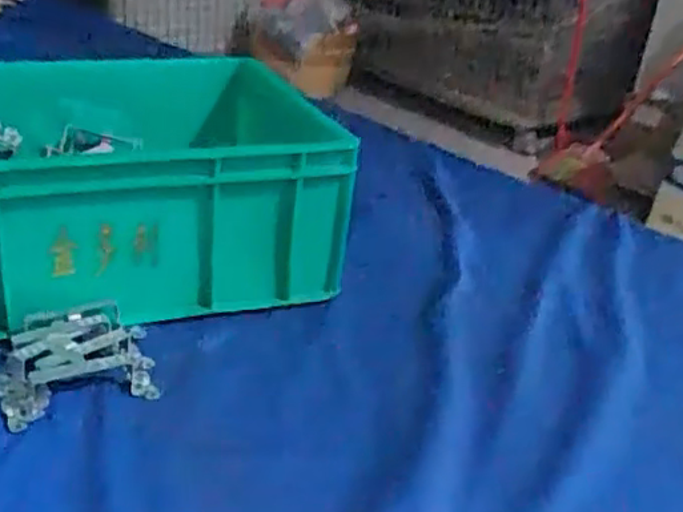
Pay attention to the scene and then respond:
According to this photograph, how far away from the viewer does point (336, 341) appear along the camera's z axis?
66.2 centimetres

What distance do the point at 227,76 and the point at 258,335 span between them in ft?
0.94

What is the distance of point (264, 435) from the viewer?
1.814ft

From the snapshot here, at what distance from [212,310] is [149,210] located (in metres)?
0.11

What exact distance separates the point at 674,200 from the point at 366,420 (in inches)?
81.28

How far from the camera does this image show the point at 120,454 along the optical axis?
0.54m

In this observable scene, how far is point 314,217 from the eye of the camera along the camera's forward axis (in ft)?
2.20

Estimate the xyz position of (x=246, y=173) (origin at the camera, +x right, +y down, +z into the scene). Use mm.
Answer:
(-72, -63, 619)

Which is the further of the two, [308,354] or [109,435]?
[308,354]

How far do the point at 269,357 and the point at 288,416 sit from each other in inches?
2.84

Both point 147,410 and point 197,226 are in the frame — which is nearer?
point 147,410

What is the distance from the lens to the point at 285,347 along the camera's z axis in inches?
25.28

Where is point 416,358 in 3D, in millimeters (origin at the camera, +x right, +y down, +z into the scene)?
(60, 84, 663)

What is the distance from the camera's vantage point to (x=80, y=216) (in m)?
0.59

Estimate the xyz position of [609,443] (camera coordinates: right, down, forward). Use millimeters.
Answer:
(191, 135, 591)

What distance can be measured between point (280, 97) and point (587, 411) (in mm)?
411

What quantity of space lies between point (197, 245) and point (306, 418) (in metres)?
0.17

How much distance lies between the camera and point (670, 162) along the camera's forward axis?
2.35 m

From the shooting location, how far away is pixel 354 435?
1.821 feet

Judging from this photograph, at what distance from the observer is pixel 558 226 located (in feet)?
2.91

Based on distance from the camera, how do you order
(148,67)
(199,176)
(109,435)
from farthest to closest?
(148,67)
(199,176)
(109,435)

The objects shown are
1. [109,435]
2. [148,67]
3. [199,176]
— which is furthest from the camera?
[148,67]

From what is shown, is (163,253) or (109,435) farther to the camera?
(163,253)
